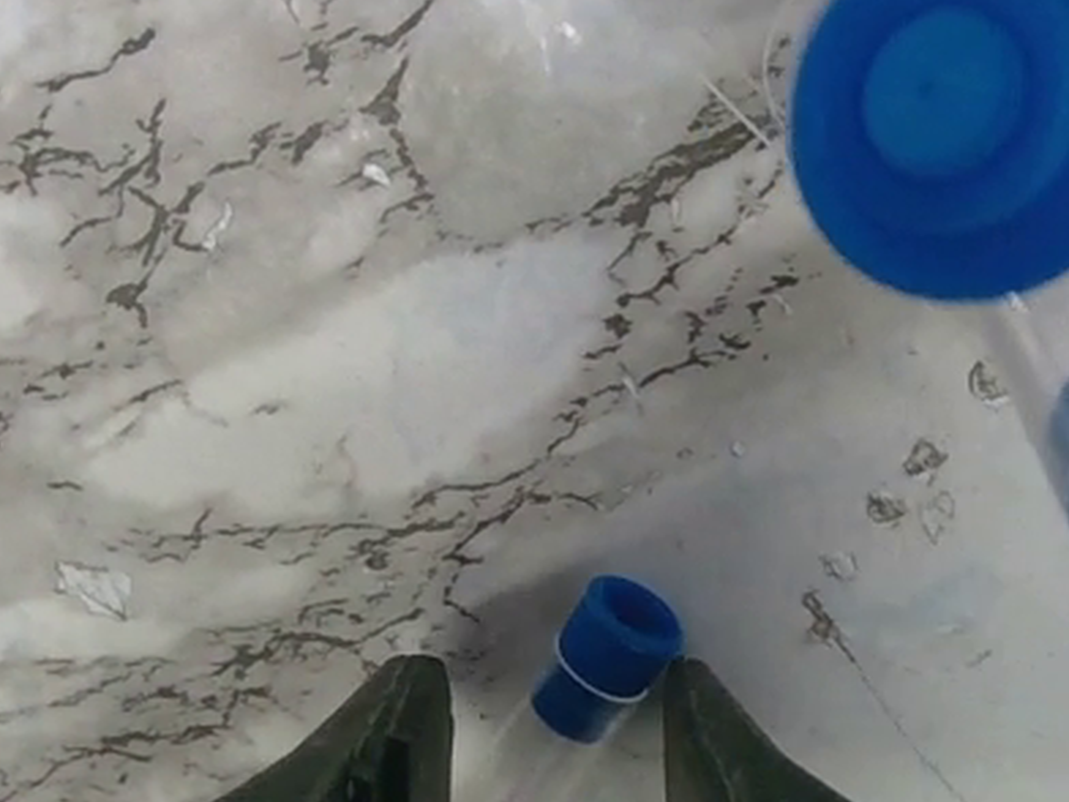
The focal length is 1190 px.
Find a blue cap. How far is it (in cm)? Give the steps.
Location: (625, 636)
Opposite edges: (545, 721), (656, 593)
Apparent size = √((656 - 545)² + (721 - 593)²) = 169 px
True size ≈ 2.2 cm
Distance = focal length · true size / apparent size = 1190 · 2.2 / 169 = 15.5 cm
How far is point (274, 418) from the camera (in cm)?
14.8
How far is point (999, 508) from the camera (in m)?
0.134
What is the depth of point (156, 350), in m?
0.147
